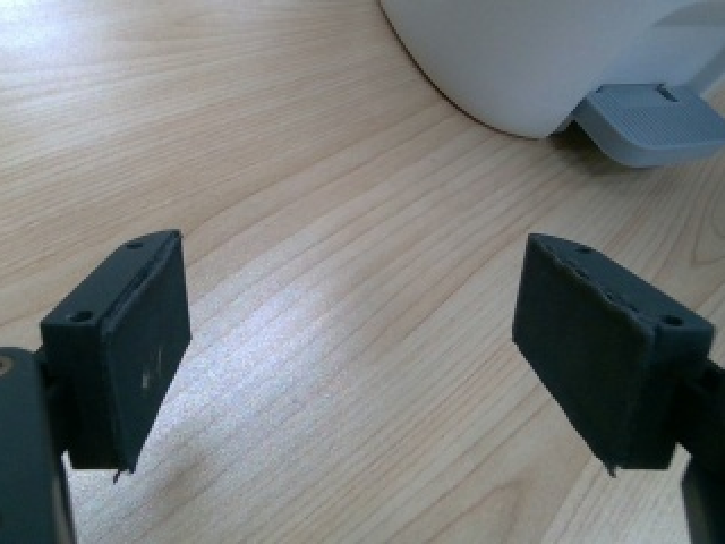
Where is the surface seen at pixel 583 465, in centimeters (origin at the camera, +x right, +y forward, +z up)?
(6.8, 15.8, -6.0)

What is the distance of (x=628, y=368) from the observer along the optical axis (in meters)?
0.078

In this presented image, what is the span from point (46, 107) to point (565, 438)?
219mm

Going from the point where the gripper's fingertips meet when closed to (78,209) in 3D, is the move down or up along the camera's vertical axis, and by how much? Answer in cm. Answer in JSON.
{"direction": "up", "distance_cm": 2.9}

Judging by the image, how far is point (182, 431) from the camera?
0.132 metres

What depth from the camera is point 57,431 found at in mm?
66

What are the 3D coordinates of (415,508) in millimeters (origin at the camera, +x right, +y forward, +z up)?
(15, 138, -66)

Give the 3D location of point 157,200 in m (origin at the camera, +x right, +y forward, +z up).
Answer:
(-0.073, 0.169, 0.025)

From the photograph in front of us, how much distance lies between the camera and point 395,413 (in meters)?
0.151

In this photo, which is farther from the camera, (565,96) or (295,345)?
(565,96)

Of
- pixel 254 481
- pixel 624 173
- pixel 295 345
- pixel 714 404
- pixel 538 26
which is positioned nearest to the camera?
pixel 714 404

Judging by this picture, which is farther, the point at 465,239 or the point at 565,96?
the point at 565,96

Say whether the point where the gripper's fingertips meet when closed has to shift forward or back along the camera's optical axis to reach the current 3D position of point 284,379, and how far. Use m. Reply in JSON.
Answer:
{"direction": "forward", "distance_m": 0.033}

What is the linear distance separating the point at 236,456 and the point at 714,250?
225mm

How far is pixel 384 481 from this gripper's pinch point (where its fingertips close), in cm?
5.8

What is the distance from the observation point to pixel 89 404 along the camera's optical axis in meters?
0.070

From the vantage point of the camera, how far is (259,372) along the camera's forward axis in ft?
0.480

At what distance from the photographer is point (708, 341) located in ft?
0.245

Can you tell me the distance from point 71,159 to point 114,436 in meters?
0.134

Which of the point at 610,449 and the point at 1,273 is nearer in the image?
the point at 610,449

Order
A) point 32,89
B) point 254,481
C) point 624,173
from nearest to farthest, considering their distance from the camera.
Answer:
point 254,481, point 32,89, point 624,173

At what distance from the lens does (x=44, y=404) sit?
0.198ft

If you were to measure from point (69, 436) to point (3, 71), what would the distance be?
0.180m

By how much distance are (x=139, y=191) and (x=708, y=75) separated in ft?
0.860

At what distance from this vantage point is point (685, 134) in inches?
8.73

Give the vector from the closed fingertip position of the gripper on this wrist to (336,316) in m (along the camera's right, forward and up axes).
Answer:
(-0.009, 0.050, -0.007)

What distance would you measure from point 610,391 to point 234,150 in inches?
6.14
